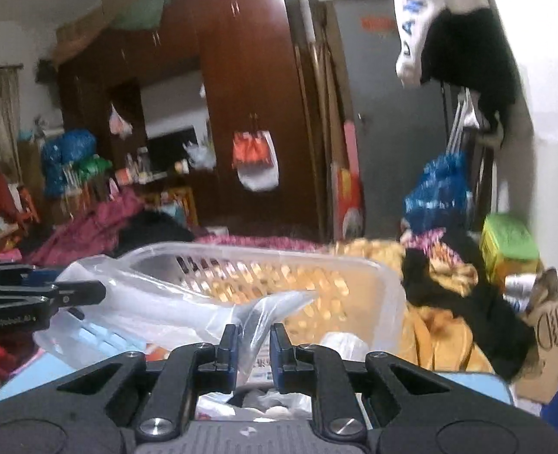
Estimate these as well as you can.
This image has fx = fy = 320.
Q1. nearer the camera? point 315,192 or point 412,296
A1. Point 412,296.

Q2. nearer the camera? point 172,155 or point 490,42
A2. Point 490,42.

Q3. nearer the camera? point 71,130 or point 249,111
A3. Point 249,111.

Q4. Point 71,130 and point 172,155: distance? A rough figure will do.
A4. Roughly 1.4 metres.

